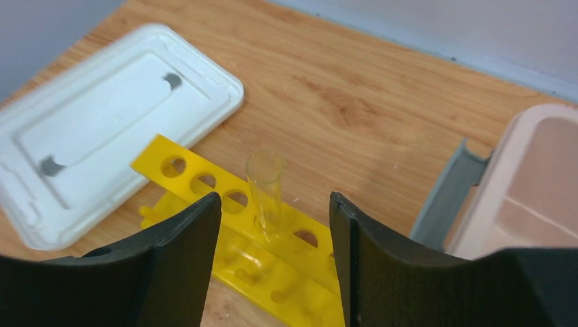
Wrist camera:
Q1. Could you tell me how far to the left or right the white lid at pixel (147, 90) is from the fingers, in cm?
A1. left: 18.7 cm

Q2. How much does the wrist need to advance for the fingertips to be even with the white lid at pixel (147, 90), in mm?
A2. 254 mm

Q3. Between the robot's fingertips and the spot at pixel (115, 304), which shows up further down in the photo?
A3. the spot at pixel (115, 304)

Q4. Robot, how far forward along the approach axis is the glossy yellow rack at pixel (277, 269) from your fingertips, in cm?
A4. 2.2 cm

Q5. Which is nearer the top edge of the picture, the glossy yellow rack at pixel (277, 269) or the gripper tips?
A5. the gripper tips

